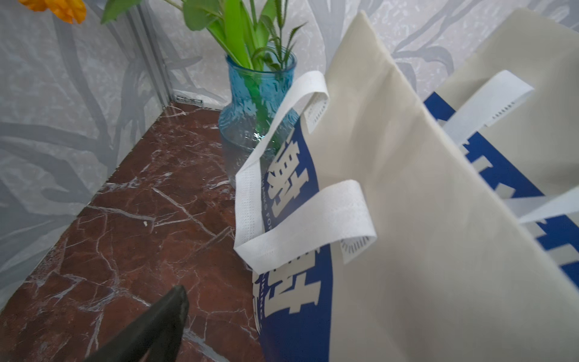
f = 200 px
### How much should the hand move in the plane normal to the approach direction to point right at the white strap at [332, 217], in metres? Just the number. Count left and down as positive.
-0.021, -0.031

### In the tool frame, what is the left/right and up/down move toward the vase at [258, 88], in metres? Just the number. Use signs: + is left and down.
0.035, -0.070

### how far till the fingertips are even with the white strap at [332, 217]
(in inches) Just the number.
0.6

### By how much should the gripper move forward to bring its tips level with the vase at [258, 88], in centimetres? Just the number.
19.8

